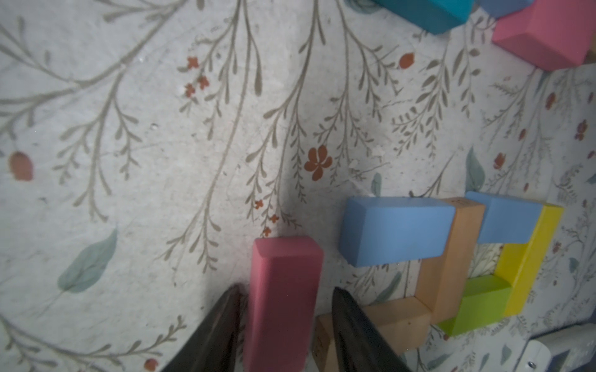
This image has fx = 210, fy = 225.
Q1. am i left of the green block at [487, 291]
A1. yes

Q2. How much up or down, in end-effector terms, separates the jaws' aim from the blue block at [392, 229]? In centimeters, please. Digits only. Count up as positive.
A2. +2.4

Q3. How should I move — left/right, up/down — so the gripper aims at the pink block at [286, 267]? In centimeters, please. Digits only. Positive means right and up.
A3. (-0.2, +2.1)

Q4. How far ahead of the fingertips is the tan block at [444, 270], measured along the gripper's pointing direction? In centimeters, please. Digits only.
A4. 2.9

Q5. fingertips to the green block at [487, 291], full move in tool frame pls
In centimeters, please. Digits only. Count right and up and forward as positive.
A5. (+14.4, -4.6, +4.1)

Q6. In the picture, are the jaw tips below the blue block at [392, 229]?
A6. yes

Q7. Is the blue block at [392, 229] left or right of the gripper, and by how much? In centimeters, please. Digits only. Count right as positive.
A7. +4.9

